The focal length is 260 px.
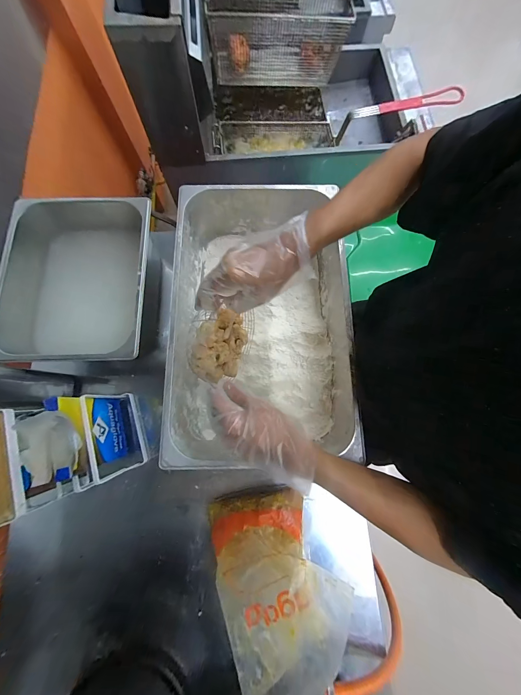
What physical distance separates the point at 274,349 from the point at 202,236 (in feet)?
1.059

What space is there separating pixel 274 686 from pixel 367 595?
0.895ft

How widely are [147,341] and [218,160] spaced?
49.2 cm

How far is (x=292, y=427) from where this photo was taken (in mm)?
361

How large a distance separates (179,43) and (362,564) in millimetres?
1089

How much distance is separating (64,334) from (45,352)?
0.057 meters

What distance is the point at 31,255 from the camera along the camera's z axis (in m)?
0.559

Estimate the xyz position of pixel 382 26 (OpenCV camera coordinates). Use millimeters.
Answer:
(395, -1031, 792)

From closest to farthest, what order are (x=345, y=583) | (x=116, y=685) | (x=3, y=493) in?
(x=3, y=493)
(x=116, y=685)
(x=345, y=583)

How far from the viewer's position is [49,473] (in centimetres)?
38.1

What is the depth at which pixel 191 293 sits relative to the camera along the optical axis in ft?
1.761

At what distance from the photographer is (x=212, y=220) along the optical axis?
0.578 m

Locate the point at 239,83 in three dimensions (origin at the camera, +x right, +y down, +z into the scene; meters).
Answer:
(-0.056, -0.724, 0.688)

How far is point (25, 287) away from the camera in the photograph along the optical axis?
0.582 metres

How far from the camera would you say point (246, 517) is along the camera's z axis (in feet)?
1.787

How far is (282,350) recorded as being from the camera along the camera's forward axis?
56.5 cm

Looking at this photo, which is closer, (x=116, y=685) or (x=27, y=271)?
(x=116, y=685)

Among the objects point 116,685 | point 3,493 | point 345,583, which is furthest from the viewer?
point 345,583

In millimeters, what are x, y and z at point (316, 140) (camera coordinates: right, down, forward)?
(168, -614, 750)

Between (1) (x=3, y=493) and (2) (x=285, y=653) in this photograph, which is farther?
(2) (x=285, y=653)

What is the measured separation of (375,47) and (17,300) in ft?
3.965

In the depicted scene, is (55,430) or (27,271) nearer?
(55,430)

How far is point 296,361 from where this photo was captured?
0.563 m
